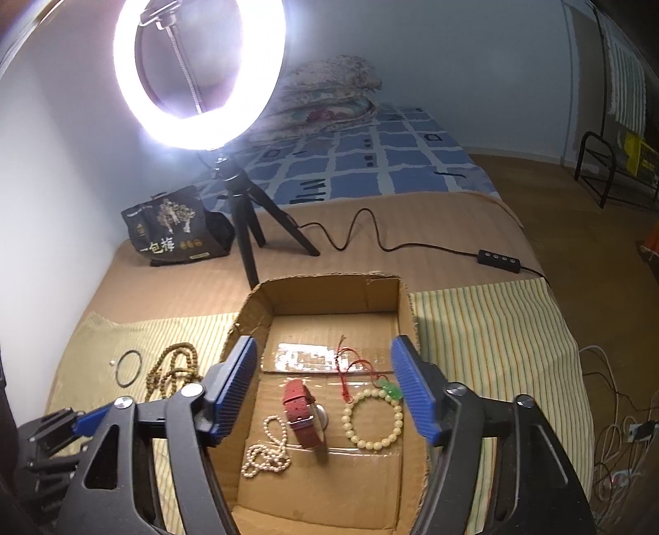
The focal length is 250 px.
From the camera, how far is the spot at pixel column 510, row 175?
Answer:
Approximately 108.2 cm.
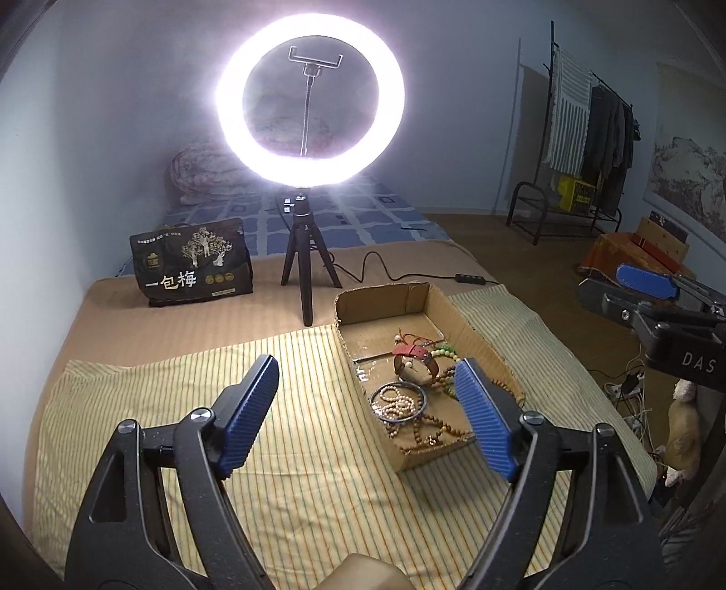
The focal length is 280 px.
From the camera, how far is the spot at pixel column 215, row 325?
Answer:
Approximately 42.6 cm.
